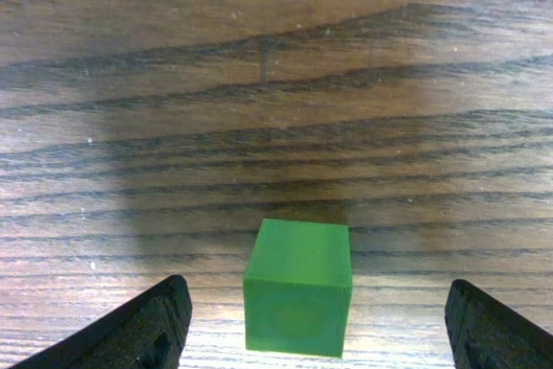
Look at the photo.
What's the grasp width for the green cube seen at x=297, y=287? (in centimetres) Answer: 2.6 centimetres
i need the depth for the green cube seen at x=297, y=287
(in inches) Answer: 3.1 inches
